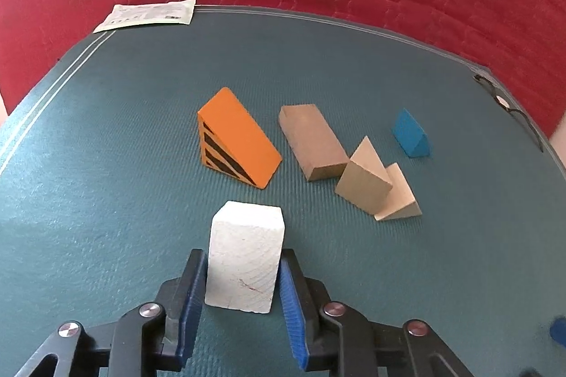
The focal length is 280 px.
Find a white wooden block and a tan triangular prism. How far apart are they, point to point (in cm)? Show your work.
White wooden block: pixel (247, 233), depth: about 11.0 cm
Tan triangular prism: pixel (400, 204), depth: about 14.3 cm
Offset across the image: about 8.9 cm
Depth offset = 14.3 - 11.0 = 3.3 cm
Straight-line distance = sqrt(offset across the image^2 + depth offset^2) = sqrt(8.9^2 + 3.3^2) = 9.5 cm
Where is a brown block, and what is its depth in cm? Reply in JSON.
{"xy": [320, 153], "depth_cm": 16.4}
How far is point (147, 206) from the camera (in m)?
0.149
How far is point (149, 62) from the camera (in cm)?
25.6
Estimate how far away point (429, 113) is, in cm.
23.7
